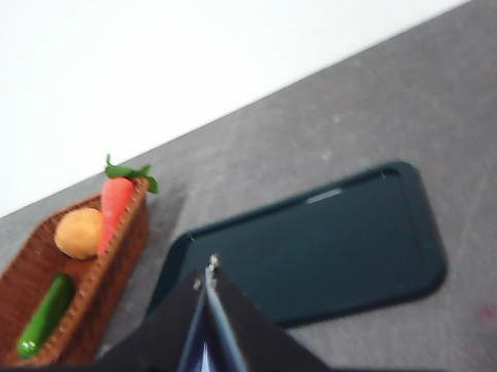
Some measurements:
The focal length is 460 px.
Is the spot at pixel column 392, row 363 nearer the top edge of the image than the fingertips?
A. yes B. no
B
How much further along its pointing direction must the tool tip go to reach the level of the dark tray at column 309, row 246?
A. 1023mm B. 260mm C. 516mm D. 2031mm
B
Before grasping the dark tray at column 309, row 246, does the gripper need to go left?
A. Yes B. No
B
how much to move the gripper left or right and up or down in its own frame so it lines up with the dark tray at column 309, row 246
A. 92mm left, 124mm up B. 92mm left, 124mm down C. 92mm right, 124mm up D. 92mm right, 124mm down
D
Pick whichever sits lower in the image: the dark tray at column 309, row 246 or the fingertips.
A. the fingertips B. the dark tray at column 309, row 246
A
